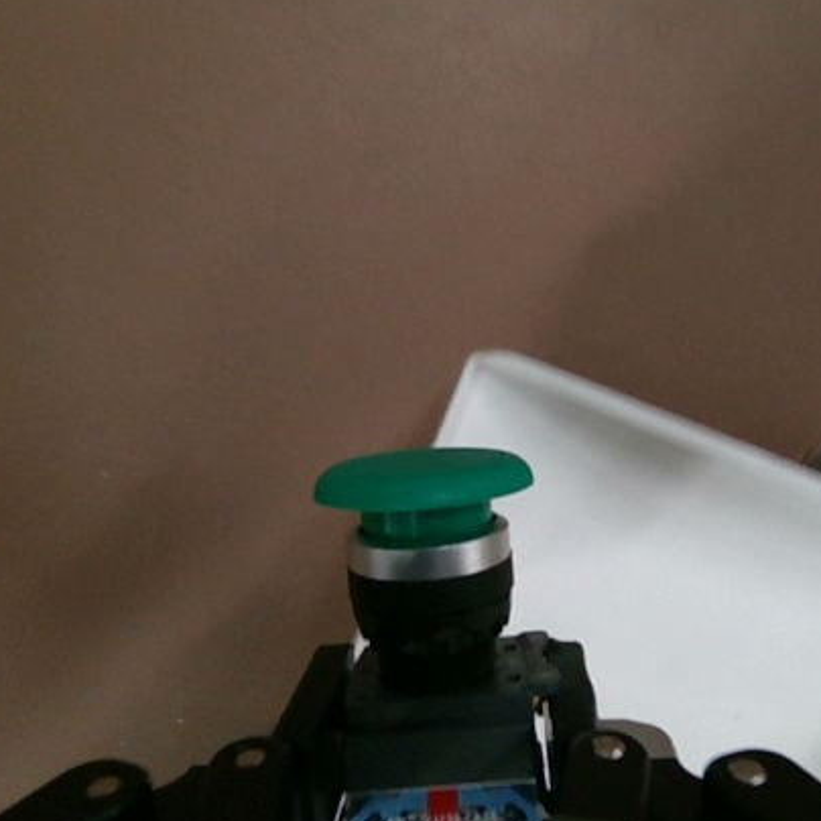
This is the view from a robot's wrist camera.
How long is the green-capped button from one end to the other?
3.4 centimetres
